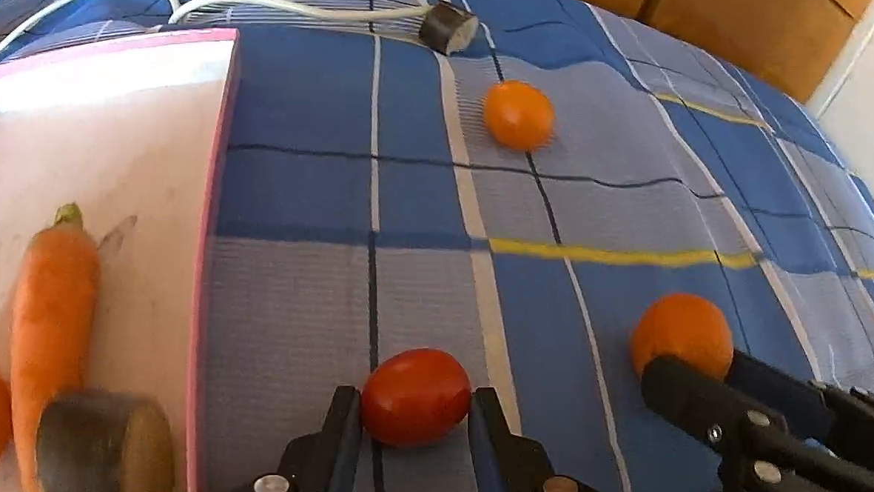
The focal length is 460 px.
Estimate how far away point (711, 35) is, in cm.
40.4
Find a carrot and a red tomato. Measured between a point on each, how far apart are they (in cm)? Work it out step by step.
Carrot: at (50, 312), depth ≈ 9.8 cm
Red tomato: at (415, 407), depth ≈ 11.5 cm
Gap in the image plane ≈ 10.5 cm
Depth gap = 11.5 − 9.8 = 1.7 cm
Distance = √(gap in the image plane² + depth gap²) = √(10.5² + 1.7²) = 10.6 cm
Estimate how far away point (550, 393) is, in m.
0.144
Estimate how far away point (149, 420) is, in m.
0.088
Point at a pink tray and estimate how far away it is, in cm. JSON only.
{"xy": [152, 258], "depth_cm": 14.2}
